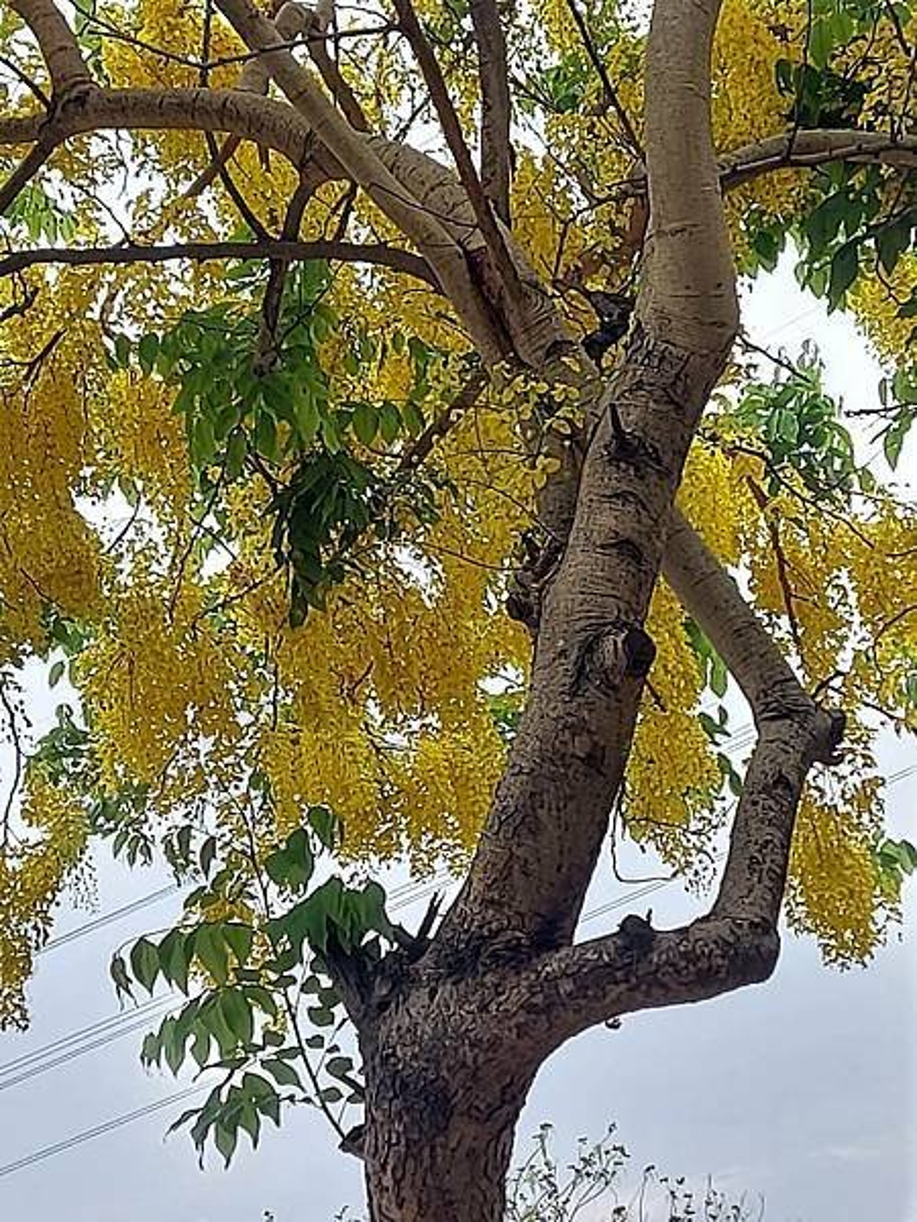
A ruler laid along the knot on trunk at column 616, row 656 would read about 0.11m.
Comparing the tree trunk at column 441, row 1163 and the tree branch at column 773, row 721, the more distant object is the tree branch.
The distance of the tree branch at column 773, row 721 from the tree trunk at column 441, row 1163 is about 0.91m.
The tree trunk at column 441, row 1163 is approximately 0.18m in width.
